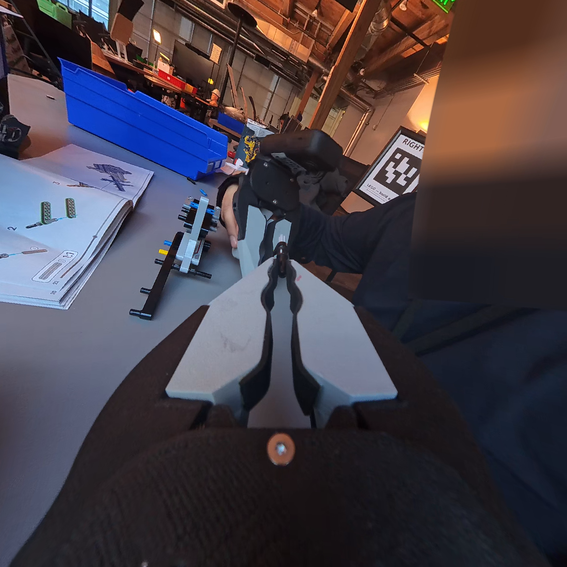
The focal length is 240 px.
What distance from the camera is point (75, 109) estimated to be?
472 mm

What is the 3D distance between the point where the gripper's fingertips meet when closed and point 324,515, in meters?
0.124

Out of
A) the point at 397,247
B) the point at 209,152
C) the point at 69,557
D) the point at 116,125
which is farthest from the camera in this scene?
the point at 209,152

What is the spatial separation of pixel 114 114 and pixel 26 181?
0.343m

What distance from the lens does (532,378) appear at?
0.665 feet

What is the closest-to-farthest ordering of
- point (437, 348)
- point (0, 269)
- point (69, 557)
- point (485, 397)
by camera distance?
1. point (69, 557)
2. point (0, 269)
3. point (485, 397)
4. point (437, 348)

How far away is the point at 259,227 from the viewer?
278 millimetres

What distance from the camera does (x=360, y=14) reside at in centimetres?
282.8

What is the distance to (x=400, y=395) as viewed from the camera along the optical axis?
0.064 m

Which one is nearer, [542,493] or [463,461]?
[463,461]

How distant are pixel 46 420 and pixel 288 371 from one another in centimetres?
15.9

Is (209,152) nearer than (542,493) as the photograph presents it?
No

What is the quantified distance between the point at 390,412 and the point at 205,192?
534 mm

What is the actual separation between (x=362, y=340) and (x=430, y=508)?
0.043 meters

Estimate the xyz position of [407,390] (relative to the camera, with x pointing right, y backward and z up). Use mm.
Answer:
(34, -65, -29)

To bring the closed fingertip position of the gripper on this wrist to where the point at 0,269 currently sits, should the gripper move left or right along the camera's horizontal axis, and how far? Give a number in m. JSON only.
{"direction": "left", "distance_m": 0.207}

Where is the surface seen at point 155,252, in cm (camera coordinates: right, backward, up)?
(-14.7, -27.3, 3.5)

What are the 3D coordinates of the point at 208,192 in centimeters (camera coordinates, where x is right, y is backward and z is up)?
(-16.4, -52.4, 19.9)

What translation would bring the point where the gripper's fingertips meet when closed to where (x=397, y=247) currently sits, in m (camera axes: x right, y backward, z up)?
(0.174, -0.208, 0.040)

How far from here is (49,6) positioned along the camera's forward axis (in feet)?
11.013

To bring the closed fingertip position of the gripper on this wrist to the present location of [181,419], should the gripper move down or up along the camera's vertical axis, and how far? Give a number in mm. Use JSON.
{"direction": "down", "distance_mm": 48}

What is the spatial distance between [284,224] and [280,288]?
8.8 cm

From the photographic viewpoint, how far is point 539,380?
200mm

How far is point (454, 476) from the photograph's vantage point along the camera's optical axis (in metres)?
0.049

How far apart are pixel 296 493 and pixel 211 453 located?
0.019m

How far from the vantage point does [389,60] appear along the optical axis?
15.758ft

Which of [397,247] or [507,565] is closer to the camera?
[507,565]
